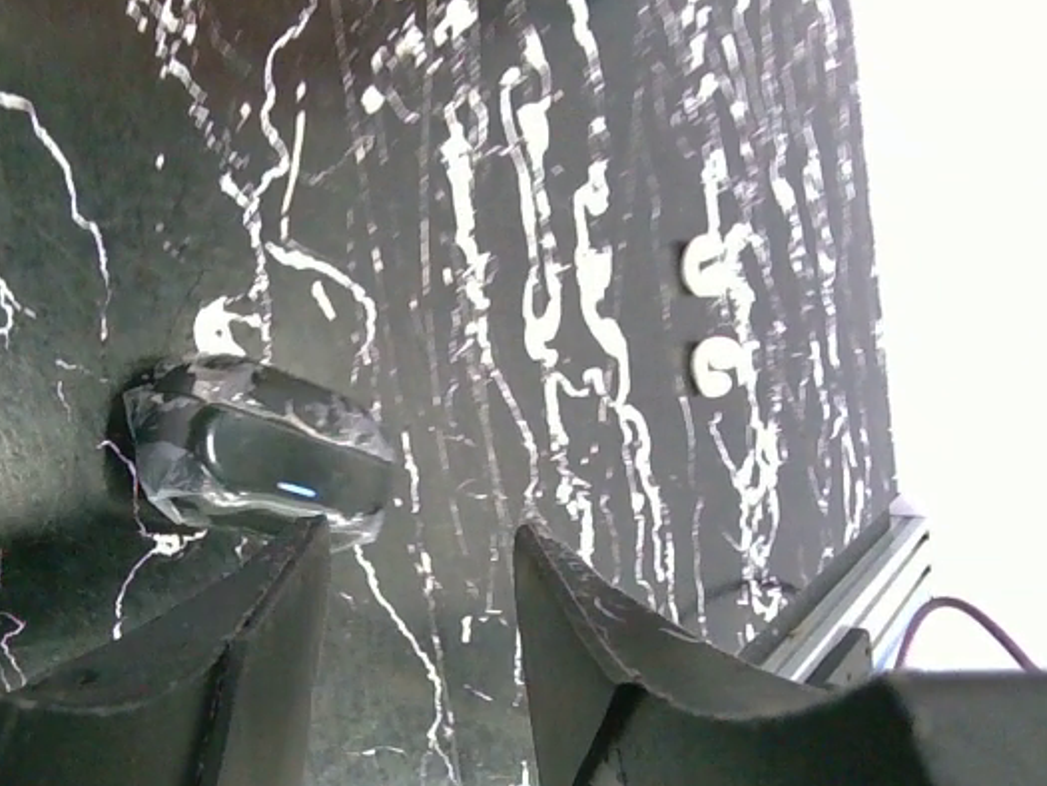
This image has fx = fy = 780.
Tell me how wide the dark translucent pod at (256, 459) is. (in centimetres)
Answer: 3.7 centimetres.
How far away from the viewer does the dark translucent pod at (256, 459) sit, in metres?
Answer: 0.169 metres.
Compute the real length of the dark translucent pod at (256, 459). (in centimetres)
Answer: 6.3 centimetres.
